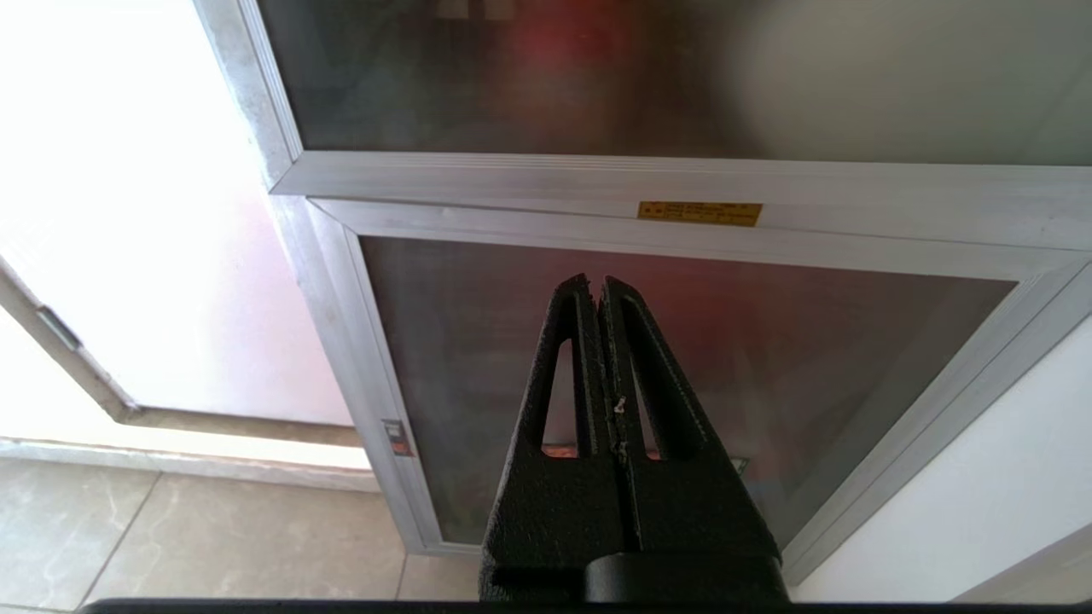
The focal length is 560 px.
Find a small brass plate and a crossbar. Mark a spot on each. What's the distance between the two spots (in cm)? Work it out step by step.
Small brass plate: pixel (699, 212), depth: about 41.0 cm
Crossbar: pixel (682, 183), depth: about 39.4 cm
Offset in the image plane: about 2.4 cm
Depth offset = 41.0 - 39.4 = 1.6 cm
Total distance = sqrt(offset in the image plane^2 + depth offset^2) = sqrt(2.4^2 + 1.6^2) = 2.9 cm
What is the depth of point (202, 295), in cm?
85.6
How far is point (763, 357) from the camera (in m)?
0.526
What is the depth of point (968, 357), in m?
0.501
